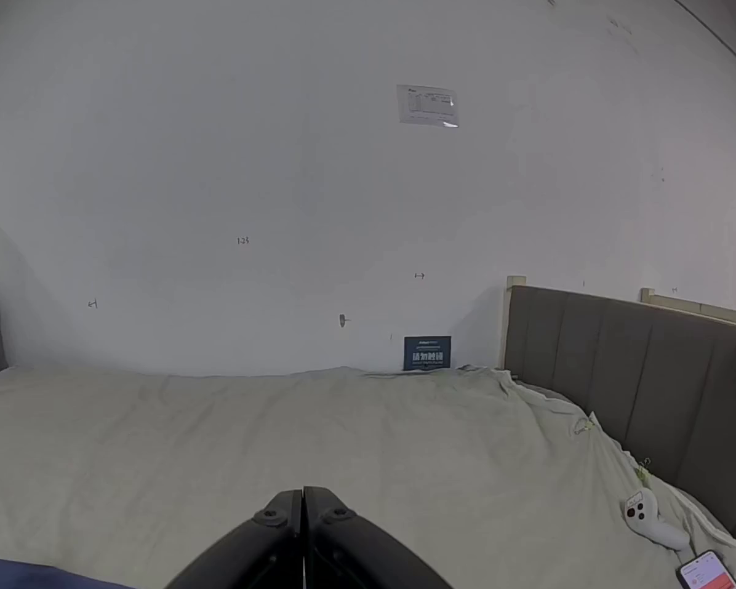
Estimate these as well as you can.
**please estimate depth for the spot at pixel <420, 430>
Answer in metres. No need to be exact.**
0.71

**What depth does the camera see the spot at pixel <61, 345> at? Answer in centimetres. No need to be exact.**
106

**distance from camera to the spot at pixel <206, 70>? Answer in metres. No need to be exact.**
1.06

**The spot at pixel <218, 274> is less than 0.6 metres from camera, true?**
No

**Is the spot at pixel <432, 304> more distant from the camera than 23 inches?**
Yes

